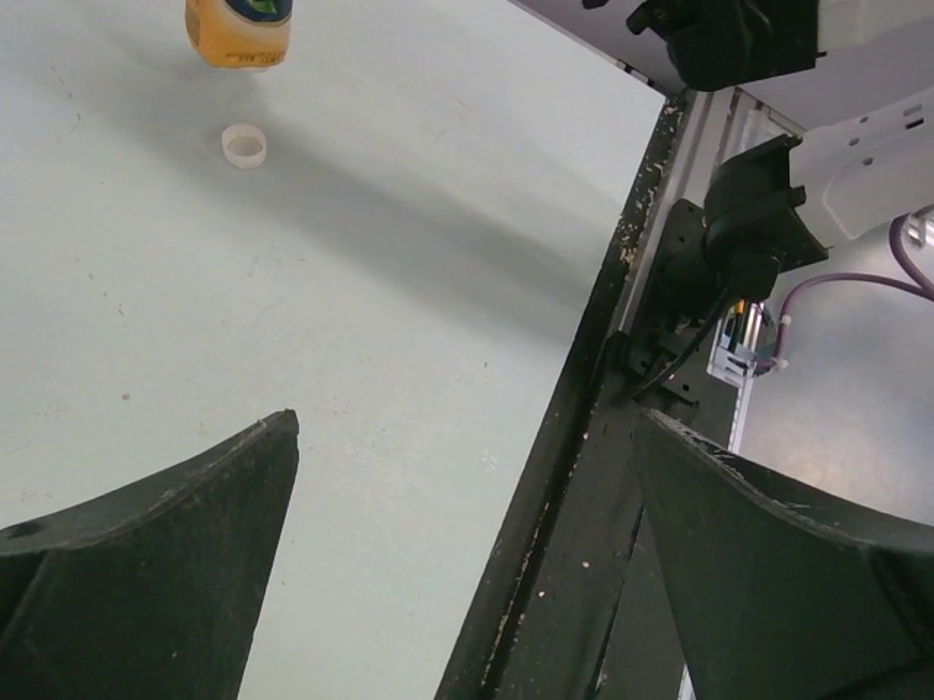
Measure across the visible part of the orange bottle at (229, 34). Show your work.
True size ~ 6.7 cm
Edges: (187, 34), (289, 34)
Apparent size = 289 - 187 = 102 px
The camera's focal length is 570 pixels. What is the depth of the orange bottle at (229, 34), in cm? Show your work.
Depth = focal length * true size / apparent size = 570 * 6.7 / 102 = 37.4 cm
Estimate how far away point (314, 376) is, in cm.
38.2
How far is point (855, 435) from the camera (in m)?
0.508
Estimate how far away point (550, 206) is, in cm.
50.0
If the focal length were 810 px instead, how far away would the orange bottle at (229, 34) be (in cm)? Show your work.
Depth = focal length * true size / apparent size = 810 * 6.7 / 102 = 53.2 cm
